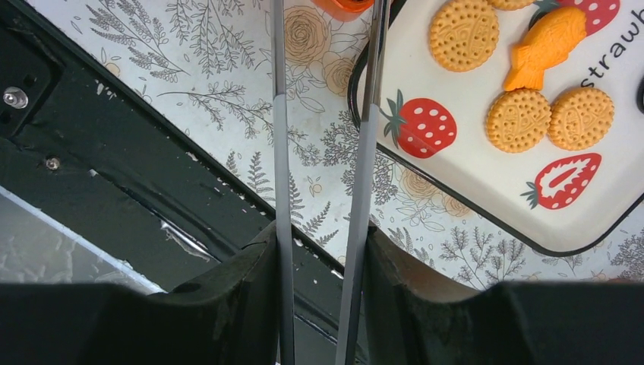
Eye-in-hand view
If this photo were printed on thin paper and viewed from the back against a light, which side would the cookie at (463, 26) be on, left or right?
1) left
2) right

1

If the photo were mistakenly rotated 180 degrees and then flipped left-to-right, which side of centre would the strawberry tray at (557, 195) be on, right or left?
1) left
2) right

2

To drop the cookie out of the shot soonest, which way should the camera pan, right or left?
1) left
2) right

1

